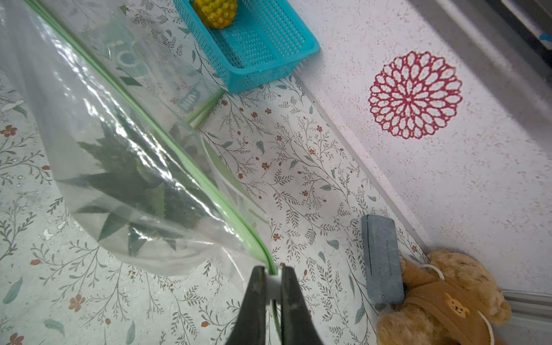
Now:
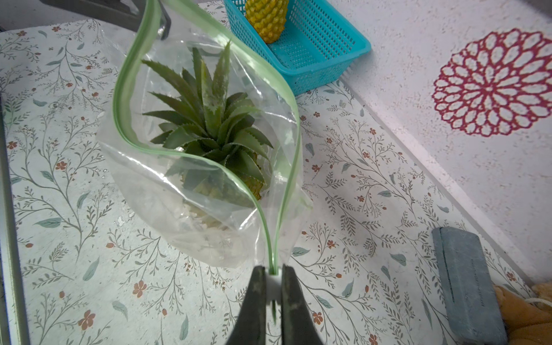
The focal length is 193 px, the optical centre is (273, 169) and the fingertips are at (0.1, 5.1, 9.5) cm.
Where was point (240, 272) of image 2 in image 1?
[189, 273]
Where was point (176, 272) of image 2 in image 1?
[119, 281]
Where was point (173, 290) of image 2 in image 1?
[117, 298]
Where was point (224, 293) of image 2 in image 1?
[172, 294]
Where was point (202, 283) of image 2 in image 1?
[149, 287]
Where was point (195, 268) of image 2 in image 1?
[141, 274]
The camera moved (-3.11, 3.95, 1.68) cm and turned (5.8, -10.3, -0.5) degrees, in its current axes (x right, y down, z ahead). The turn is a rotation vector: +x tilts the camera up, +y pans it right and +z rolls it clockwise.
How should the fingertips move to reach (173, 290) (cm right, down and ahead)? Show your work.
In image 1: (117, 298)
Lens distortion: small
Without the rotation = (117, 298) rotated by (-5.8, 10.3, 0.5) degrees = (158, 309)
Shift in y = 309 - 290 = 19 px
Pixels from centre = 309 - 169 = 140 px
Depth = (focal length · move down - pixels from centre · move ahead) / shift = (193 · 3.95 - 140 · 1.68) / 19 = (762.35 - 235.2) / 19 = 527.15 / 19 = 27.7 cm
Right of the camera ≈ -14.4 cm
Down from the camera ≈ 16.2 cm
Offset = (right, down, depth) - fingertips = (-14.4, 16.2, 27.7) - (0.1, 5.1, 9.5) = (-14.5, 11.1, 18.2) cm
Between the fingers? no
